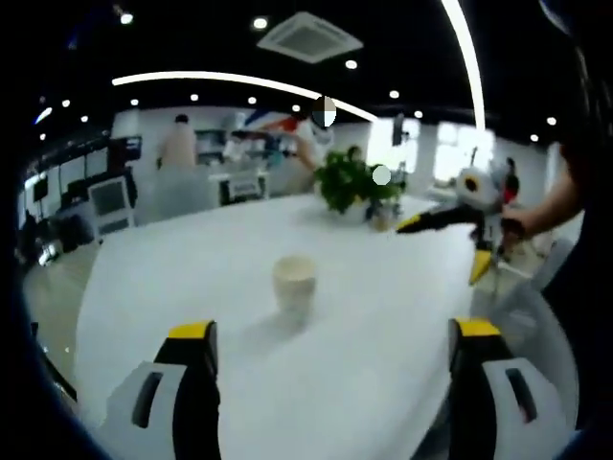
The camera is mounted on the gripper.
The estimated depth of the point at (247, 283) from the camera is 441mm.
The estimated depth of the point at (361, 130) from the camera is 6021mm.
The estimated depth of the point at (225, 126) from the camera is 4158mm.
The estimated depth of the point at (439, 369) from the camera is 242mm.
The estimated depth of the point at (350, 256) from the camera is 614mm.
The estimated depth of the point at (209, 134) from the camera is 3894mm.
